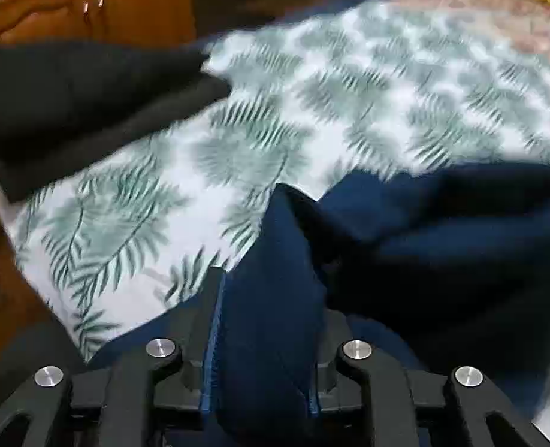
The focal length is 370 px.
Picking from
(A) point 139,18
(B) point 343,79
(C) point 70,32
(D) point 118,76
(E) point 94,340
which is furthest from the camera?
(A) point 139,18

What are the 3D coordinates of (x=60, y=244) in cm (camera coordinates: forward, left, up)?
(30.7, 20.1, -2.5)

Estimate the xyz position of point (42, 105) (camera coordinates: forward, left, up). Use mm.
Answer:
(350, 269, 131)

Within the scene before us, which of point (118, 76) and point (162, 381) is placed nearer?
point (162, 381)

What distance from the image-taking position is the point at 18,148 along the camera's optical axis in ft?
1.129

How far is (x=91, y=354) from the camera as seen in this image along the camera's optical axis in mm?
251

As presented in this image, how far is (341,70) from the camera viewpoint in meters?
0.598

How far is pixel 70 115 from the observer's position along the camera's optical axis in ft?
1.217

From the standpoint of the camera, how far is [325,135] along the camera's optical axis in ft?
1.502

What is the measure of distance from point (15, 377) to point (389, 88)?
618mm

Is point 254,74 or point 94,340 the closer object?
point 94,340

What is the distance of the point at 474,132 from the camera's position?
464 mm

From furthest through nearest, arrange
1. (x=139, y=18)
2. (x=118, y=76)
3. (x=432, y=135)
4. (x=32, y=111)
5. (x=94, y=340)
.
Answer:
(x=139, y=18) → (x=432, y=135) → (x=118, y=76) → (x=32, y=111) → (x=94, y=340)

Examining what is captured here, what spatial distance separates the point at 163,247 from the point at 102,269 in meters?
0.056

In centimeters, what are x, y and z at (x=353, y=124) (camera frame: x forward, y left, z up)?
(47.2, -10.5, 12.9)

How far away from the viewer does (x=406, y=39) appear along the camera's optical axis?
0.724 metres

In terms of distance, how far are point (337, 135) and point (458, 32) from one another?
660mm

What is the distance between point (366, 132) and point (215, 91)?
0.749 feet

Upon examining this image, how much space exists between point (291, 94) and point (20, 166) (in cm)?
39.6

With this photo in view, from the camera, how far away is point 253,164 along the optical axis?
420 millimetres

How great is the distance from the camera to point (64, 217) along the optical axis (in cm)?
33.5

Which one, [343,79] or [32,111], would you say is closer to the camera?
[32,111]

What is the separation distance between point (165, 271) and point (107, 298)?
0.052 metres
